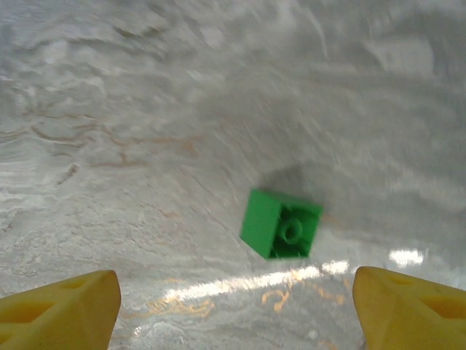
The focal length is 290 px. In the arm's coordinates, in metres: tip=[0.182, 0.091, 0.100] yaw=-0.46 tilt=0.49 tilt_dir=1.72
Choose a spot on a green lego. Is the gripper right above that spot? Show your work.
Green lego: pixel (280, 222)
Going straight down, the gripper lands at: (268, 239)
Gap right in the picture ≈ 0.005 m
Gap up in the picture ≈ 0.006 m
Picture right, in the arm's axes = (cos(yaw), sin(yaw)) = (cos(-0.46), sin(-0.46)) = (0.896, -0.444)
Picture up, in the arm's axes = (-sin(yaw), cos(yaw)) = (0.444, 0.896)
Move = gap right × picture right + gap up × picture up = 0.005 × (0.896, -0.444) + 0.006 × (0.444, 0.896) = (0.007, 0.003) m
Goal = tip + move = (0.182, 0.091) + (0.007, 0.003) = (0.189, 0.094) m
Distance to move = √(0.007² + 0.003²) = 0.008 m
Lined up (within 0.02 m)? 0.008 < 0.02, so yes
